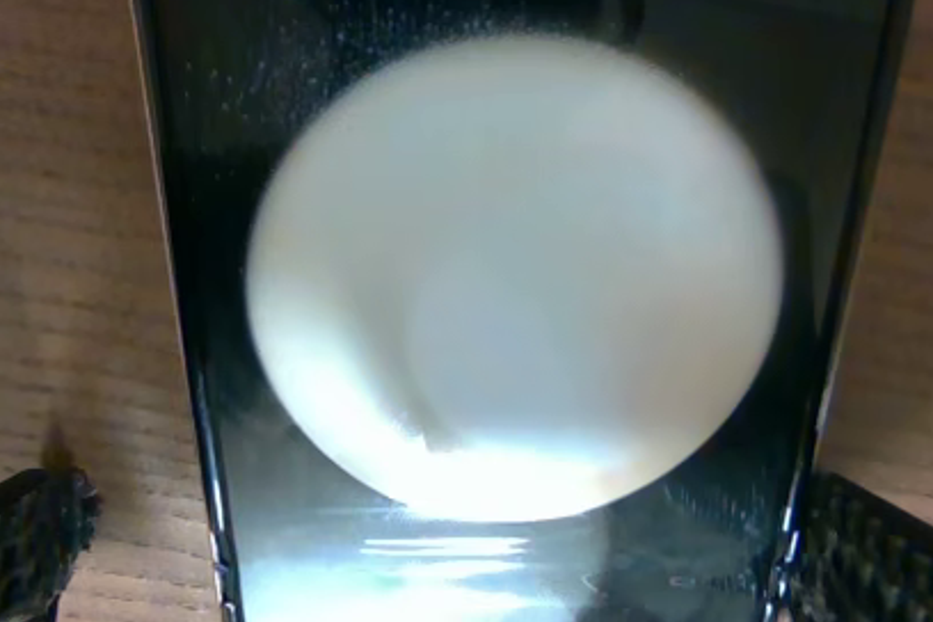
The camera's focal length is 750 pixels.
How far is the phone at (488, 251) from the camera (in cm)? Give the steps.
Actual size ≈ 7.6 cm
Endpoints: (170, 251), (856, 251)
Apparent size = 856 − 170 = 686 px
Depth = focal length × actual size / apparent size = 750 × 7.6 / 686 = 8.3 cm
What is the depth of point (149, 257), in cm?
8.4
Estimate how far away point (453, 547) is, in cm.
9.4
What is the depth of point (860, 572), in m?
0.080
